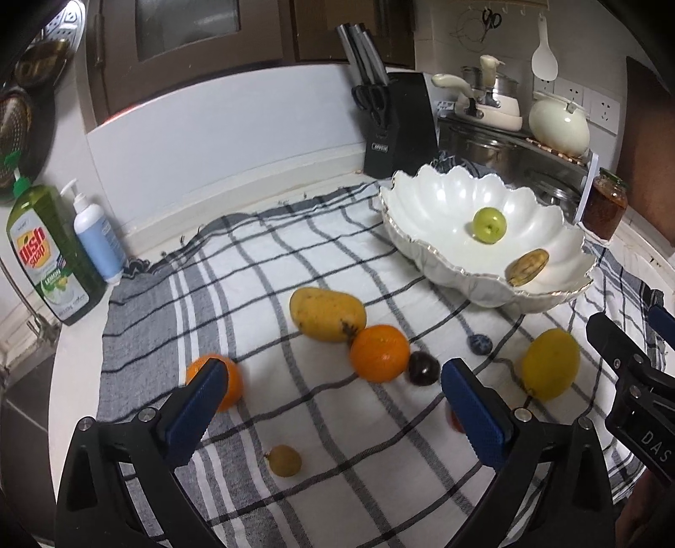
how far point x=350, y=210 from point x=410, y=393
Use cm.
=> About 29 centimeters, straight-line.
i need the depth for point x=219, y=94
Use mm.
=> The depth is 309 millimeters.
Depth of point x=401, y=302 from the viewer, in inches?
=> Somewhere near 10 inches.
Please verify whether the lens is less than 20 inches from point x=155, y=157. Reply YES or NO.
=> YES
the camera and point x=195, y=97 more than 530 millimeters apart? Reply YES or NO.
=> NO
